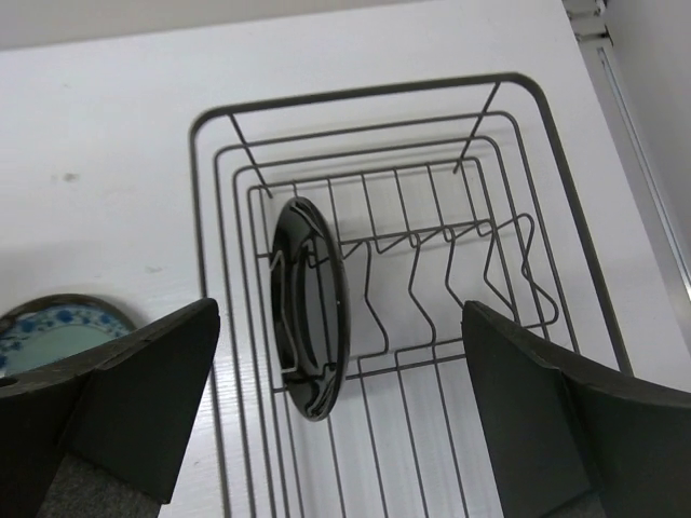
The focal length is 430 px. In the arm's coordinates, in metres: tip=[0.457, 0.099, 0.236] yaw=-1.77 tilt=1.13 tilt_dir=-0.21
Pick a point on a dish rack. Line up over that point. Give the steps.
Dish rack: at (439, 182)
Going straight down, the gripper lands at: (341, 331)
Error right in the picture ≈ 0.089 m
Error up in the picture ≈ 0.152 m
Picture right, in the arm's axes = (cos(yaw), sin(yaw)) = (cos(-1.77), sin(-1.77)) = (-0.198, -0.980)
Picture up, in the arm's axes = (-sin(yaw), cos(yaw)) = (0.980, -0.198)
Move = error right × picture right + error up × picture up = 0.089 × (-0.198, -0.980) + 0.152 × (0.980, -0.198) = (0.131, -0.117) m
Goal = tip + move = (0.457, 0.099) + (0.131, -0.117) = (0.588, -0.018) m
Distance to move = √(0.131² + (-0.117)²) = 0.176 m
Lined up already (within 0.02 m)? 0.176 ≥ 0.02, so no
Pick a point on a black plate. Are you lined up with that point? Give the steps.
Black plate: at (310, 308)
Going straight down, the gripper lands at: (341, 331)
Error right in the picture ≈ -0.020 m
Error up in the picture ≈ 0.018 m
Picture right, in the arm's axes = (cos(yaw), sin(yaw)) = (cos(-1.77), sin(-1.77)) = (-0.198, -0.980)
Picture up, in the arm's axes = (-sin(yaw), cos(yaw)) = (0.980, -0.198)
Move = error right × picture right + error up × picture up = -0.020 × (-0.198, -0.980) + 0.018 × (0.980, -0.198) = (0.022, 0.016) m
Goal = tip + move = (0.457, 0.099) + (0.022, 0.016) = (0.479, 0.115) m
Distance to move = √(0.022² + 0.016²) = 0.027 m
Lined up (within 0.02 m)? 0.027 ≥ 0.02, so no
